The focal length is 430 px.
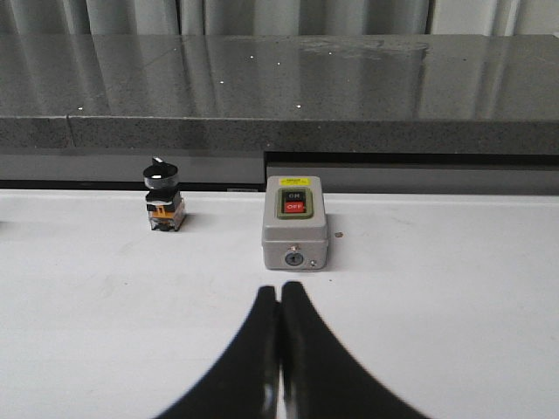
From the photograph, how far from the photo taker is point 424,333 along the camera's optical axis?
0.327 meters

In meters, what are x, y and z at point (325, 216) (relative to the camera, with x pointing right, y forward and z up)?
(0.044, 0.386, -0.016)

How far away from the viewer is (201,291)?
0.373 m

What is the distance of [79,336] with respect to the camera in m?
0.329

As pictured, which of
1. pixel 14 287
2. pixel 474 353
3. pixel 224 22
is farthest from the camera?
pixel 224 22

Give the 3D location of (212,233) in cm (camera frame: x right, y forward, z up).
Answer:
(-6.7, 45.0, -3.6)

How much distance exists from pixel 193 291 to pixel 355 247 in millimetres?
162

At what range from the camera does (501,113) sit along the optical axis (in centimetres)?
48.3

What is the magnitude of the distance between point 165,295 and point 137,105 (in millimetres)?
262

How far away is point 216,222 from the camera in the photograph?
1.544 ft

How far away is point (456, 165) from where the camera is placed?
504 mm

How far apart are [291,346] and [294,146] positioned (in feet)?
1.364

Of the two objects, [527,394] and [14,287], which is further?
[14,287]

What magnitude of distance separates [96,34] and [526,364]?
106.0cm

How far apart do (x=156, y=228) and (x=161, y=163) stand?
6.9 centimetres

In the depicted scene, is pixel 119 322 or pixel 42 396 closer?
pixel 42 396

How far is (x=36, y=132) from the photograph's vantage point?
50.0 cm

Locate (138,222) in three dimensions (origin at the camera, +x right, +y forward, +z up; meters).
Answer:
(-0.151, 0.472, -0.025)

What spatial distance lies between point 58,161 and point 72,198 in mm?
53

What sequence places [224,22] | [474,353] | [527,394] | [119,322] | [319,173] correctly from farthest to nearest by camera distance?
[224,22]
[319,173]
[119,322]
[474,353]
[527,394]

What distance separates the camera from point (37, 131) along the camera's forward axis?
1.637 ft

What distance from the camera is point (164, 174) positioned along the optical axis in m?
0.430

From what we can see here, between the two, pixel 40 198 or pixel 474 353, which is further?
pixel 40 198
